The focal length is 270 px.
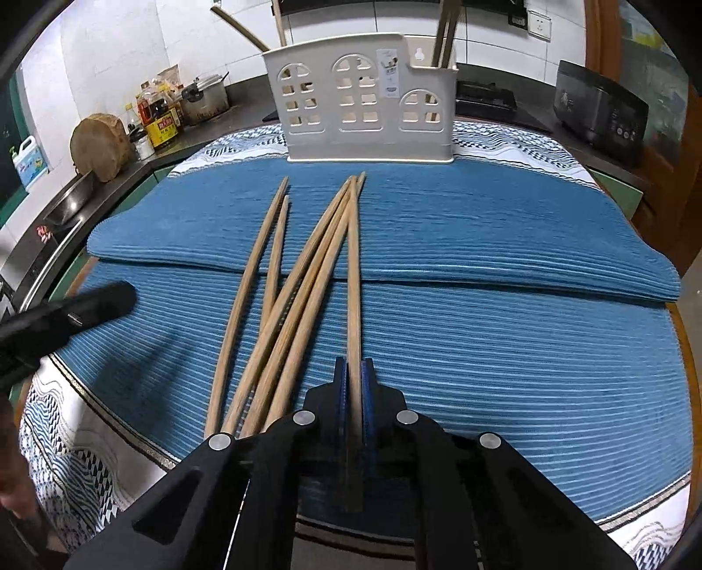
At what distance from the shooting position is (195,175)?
326 millimetres

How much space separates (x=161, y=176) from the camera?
2.194ft

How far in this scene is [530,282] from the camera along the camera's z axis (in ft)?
0.48

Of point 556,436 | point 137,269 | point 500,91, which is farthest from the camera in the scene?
point 500,91

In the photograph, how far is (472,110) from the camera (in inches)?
20.08

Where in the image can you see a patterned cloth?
(66, 442)

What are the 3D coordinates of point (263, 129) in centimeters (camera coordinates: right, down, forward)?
(-15.6, -30.6, 40.2)

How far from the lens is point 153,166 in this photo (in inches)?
25.23

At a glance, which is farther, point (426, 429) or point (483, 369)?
point (483, 369)

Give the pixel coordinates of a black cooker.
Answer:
[599, 110]

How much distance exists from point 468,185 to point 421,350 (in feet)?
0.56

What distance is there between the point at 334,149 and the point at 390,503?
30.4 cm

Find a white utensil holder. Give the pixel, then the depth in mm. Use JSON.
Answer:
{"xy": [363, 105], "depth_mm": 213}

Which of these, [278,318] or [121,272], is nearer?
[278,318]

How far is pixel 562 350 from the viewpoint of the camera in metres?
0.12

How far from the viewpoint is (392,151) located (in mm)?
249

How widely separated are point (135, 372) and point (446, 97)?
13.81 inches

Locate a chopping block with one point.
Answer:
(101, 146)

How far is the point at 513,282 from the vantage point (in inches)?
5.84

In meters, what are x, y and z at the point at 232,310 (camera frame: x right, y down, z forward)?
(-0.073, 0.007, 0.158)

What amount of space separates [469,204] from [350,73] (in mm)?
165
